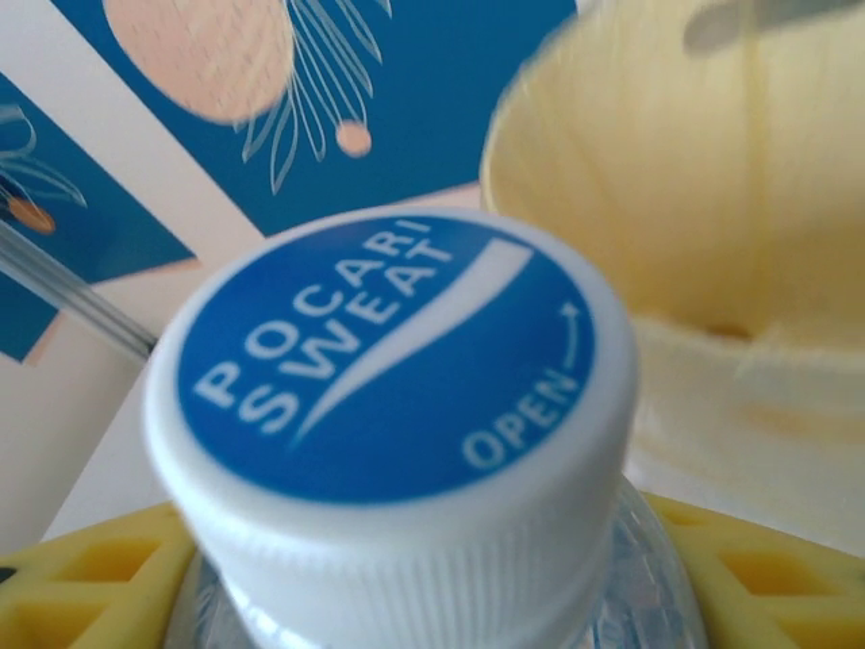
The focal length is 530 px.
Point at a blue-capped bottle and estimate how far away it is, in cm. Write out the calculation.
Pixel: (388, 406)
Endpoints: (146, 428), (627, 428)
Size in pixels = 627 - 146 = 481 px
True size: about 5.3 cm
Depth = focal length * true size / size in pixels = 530 * 5.3 / 481 = 5.8 cm
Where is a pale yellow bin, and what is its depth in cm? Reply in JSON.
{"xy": [683, 142], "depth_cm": 32.8}
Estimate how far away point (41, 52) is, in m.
0.50
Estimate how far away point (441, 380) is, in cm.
5.8
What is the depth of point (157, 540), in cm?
7.1
